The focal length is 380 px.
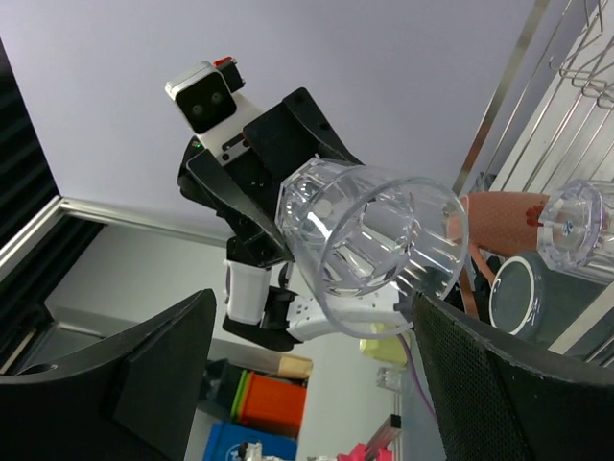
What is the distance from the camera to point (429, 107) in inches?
24.84

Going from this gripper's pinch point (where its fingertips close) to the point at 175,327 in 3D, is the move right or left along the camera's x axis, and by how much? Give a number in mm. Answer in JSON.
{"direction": "left", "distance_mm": 36}

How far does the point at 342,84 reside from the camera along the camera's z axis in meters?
0.624

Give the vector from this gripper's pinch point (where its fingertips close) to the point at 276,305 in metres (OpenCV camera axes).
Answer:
(-0.059, 0.093, 0.454)

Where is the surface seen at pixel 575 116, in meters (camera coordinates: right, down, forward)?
(0.327, -0.151, 0.469)

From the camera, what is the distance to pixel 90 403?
0.063 metres

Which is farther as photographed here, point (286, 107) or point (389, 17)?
point (389, 17)

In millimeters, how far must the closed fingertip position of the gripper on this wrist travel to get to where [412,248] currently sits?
58

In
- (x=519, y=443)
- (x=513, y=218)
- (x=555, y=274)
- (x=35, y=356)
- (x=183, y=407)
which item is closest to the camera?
(x=519, y=443)

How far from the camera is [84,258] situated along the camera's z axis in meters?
2.717

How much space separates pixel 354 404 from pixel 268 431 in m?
0.575

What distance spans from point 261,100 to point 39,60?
406mm

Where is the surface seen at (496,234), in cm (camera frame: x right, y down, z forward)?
(20.0, -0.2, 41.3)

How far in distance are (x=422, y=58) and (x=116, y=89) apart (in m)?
0.542

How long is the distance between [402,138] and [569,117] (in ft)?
0.863

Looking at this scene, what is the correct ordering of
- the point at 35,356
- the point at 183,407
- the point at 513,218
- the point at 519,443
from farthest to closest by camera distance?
the point at 35,356, the point at 513,218, the point at 183,407, the point at 519,443

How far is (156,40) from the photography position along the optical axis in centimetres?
61.5

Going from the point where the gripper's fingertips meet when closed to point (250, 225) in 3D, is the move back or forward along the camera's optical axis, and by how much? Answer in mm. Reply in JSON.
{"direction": "forward", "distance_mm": 123}

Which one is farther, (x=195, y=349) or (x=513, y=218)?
(x=513, y=218)

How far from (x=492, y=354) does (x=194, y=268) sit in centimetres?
274.7

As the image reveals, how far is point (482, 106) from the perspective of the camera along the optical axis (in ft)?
2.026

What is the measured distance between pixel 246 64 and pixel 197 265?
224.2cm

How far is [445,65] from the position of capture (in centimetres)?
58.1

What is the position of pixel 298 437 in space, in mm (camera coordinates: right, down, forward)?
(-94, 1184, 2212)

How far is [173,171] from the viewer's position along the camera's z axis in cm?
80.1

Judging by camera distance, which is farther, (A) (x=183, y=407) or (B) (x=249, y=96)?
(B) (x=249, y=96)

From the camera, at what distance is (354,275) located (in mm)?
181
